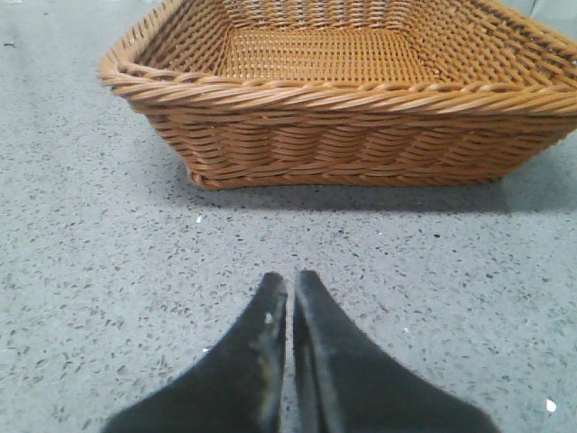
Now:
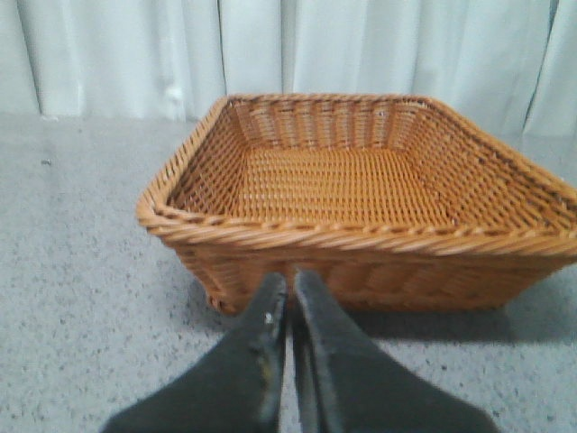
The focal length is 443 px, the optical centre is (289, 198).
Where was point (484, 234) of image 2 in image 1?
[493, 91]
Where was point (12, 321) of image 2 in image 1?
out of view
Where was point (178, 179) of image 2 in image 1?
[148, 43]
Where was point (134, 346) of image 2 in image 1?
[112, 220]
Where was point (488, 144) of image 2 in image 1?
[497, 12]
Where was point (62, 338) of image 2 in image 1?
[33, 213]
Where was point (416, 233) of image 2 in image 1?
[418, 91]
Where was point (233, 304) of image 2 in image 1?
[216, 179]
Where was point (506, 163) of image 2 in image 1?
[516, 30]
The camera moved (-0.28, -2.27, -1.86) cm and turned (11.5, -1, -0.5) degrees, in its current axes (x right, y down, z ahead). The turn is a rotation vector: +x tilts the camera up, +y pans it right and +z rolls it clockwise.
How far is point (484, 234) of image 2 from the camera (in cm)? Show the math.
Match in image 1: (493, 91)
Lens distortion: small
With the camera's turn undone = (493, 91) rotated by (-11.5, 1, 0.5) degrees = (497, 183)
Disparity in y = 183 - 234 = -51 px
Pixels from centre = 183 - 198 = -15 px
Depth = (focal length * move down - pixels from centre * move ahead) / disparity = (443 * (-2.27) - (-15) * (-1.86)) / (-51) = (-1005.61 - 27.9) / (-51) = -1033.51 / (-51) = 20.3 cm
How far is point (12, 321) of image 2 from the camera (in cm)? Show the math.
Match in image 1: out of view, so can't triangulate
Depth: about 24.1 cm
